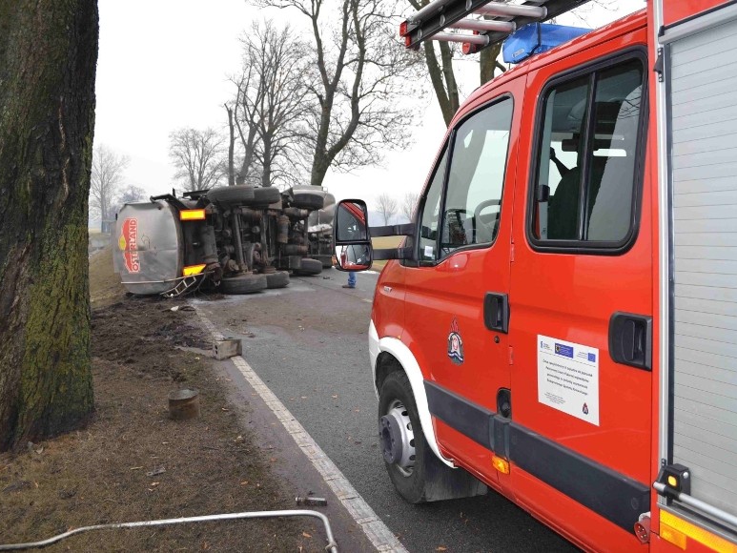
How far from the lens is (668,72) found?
1.72 m

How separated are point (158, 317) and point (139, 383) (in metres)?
4.73

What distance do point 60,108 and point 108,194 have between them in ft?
266

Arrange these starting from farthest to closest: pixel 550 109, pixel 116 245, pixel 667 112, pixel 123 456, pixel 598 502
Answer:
pixel 116 245, pixel 123 456, pixel 550 109, pixel 598 502, pixel 667 112

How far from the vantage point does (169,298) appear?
12450 mm

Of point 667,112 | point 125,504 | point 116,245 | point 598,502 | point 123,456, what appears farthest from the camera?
point 116,245

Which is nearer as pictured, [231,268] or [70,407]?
[70,407]

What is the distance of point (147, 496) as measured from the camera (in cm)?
366

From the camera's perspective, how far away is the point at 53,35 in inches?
154

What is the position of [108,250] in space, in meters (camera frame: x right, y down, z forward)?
(-11.00, -1.11, 25.48)

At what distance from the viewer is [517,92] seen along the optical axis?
2651mm

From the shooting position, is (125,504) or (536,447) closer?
(536,447)

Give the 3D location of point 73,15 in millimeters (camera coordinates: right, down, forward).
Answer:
(-1960, -1735, 4010)

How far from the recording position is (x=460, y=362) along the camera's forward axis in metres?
2.89

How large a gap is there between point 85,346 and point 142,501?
1.37 metres

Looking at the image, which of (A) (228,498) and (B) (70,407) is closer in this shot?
(A) (228,498)

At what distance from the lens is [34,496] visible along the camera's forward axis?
11.7 feet

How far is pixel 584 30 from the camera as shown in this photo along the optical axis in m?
3.06

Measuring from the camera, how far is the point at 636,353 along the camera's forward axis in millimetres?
1878

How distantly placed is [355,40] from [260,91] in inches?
708

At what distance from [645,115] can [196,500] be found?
3193 mm

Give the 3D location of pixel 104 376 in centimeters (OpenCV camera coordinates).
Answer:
(-265, 100, 606)

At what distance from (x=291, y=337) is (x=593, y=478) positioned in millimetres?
7446
